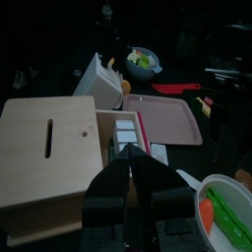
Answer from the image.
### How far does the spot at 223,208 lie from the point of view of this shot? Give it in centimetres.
26.8 centimetres

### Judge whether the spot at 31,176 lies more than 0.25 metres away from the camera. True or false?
false

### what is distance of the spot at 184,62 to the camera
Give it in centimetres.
63.8 centimetres

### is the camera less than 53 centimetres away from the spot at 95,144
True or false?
true

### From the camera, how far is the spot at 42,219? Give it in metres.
0.222 metres

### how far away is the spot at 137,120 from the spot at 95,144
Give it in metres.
0.097 metres

